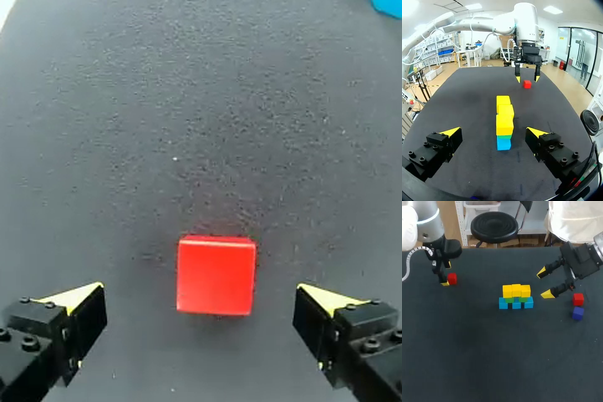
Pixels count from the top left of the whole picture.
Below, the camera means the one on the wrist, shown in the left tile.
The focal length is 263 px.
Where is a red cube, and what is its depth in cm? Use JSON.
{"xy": [214, 275], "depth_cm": 10.3}
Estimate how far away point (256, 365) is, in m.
0.12
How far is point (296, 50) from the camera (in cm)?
13.7
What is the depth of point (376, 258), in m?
0.12
